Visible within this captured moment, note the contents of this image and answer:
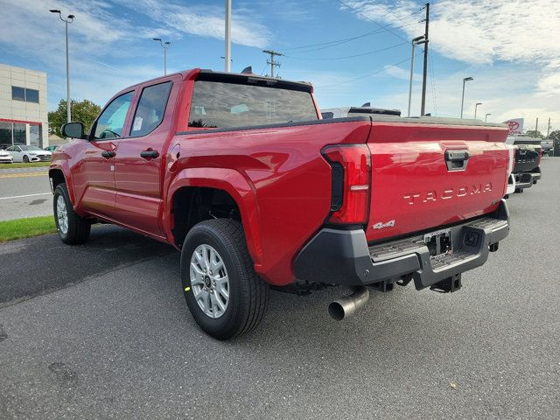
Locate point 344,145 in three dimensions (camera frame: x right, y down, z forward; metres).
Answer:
(0.34, -0.34, 2.27)

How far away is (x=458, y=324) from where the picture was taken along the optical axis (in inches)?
134

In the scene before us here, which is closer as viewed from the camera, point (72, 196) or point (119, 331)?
point (119, 331)

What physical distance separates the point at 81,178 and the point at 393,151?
416 cm

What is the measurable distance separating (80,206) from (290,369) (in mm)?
3828

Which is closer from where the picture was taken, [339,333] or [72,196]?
[339,333]

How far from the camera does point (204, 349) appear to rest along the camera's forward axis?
2.99 m

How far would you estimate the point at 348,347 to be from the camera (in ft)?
9.89

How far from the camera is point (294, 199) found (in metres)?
2.49

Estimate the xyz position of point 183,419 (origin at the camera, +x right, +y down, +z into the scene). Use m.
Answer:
(-0.50, 1.09, 2.26)

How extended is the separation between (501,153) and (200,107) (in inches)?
99.2

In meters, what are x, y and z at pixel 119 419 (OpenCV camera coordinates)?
(-0.83, 1.08, 2.25)

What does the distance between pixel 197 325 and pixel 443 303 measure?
2.13 metres

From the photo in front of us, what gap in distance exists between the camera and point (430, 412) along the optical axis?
2.31m

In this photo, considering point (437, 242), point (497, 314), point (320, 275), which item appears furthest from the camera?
point (497, 314)

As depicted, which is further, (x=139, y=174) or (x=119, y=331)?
(x=139, y=174)

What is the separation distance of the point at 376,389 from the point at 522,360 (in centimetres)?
107

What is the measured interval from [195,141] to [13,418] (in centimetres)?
205

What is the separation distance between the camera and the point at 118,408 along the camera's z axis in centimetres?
235

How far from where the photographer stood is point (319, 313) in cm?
359

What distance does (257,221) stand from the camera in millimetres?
2729

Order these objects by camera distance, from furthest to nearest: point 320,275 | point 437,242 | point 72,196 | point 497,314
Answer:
point 72,196 > point 497,314 > point 437,242 > point 320,275

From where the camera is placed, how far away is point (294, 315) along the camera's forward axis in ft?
11.7
